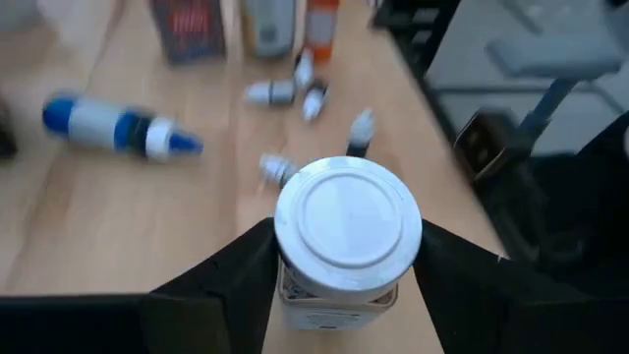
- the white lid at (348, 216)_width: 0.046 m.
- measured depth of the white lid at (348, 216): 0.098 m.
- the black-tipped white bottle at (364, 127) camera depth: 0.249 m.
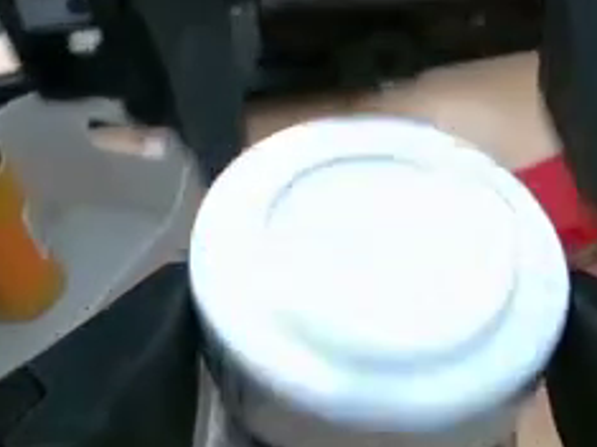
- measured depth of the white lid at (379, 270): 0.097 m.
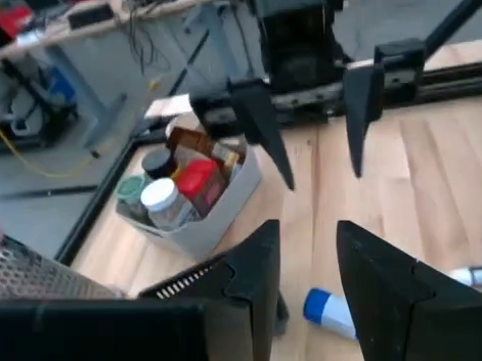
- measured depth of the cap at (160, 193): 0.411 m.
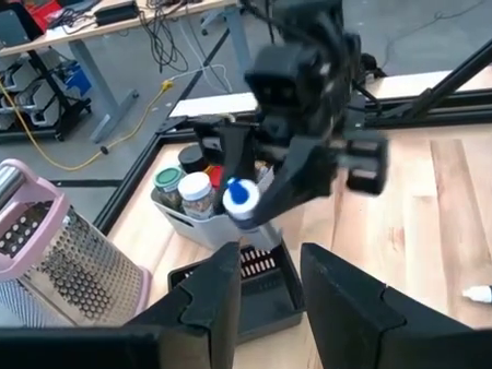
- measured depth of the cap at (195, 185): 0.480 m.
